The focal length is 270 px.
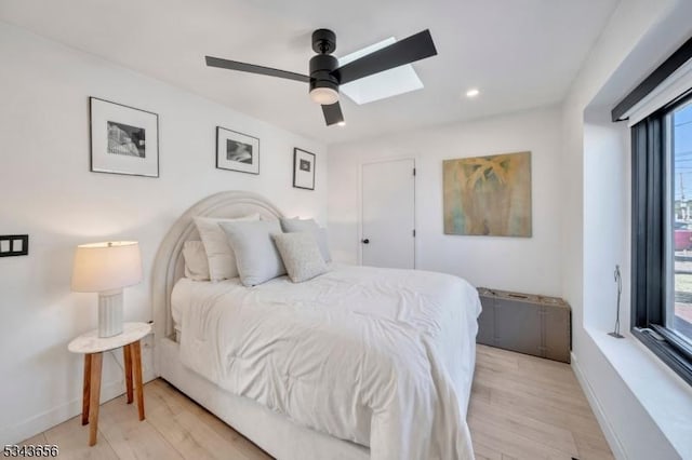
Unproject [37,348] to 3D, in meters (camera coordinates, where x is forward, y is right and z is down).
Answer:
(1.62, -1.87, 0.72)

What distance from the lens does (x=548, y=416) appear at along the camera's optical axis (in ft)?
5.59

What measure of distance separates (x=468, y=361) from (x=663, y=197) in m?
1.46

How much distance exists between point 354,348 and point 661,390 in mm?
1431

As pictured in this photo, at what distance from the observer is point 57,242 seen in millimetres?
1683

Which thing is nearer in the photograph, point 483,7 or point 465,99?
point 483,7

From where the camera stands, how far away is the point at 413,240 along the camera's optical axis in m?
3.41

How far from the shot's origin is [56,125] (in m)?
1.68

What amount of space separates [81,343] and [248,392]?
108 cm

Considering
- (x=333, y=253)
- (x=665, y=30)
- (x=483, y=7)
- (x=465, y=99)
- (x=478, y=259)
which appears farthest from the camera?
(x=333, y=253)

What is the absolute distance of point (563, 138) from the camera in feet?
8.34

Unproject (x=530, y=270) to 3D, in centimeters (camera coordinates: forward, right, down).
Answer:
(279, 192, 42)

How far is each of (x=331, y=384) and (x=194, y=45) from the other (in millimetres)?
2135

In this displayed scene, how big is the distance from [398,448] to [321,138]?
11.6ft

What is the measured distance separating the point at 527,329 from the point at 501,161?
5.60ft

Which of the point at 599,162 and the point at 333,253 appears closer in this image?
the point at 599,162

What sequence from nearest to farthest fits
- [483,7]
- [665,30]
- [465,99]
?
[665,30]
[483,7]
[465,99]

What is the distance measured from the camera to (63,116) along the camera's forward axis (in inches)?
67.0

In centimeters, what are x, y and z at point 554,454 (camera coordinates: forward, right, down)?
(143, 111, 120)

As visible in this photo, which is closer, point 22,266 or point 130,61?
point 22,266

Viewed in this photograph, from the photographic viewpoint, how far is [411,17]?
1.47 meters

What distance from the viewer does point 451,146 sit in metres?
3.15

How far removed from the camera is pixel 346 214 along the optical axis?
12.9 ft
